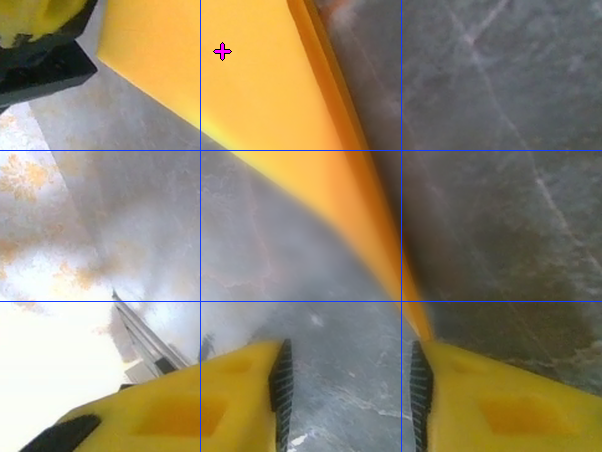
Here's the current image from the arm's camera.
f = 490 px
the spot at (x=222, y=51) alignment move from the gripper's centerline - 29 mm left, 52 mm up
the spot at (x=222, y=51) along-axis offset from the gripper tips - 40 mm
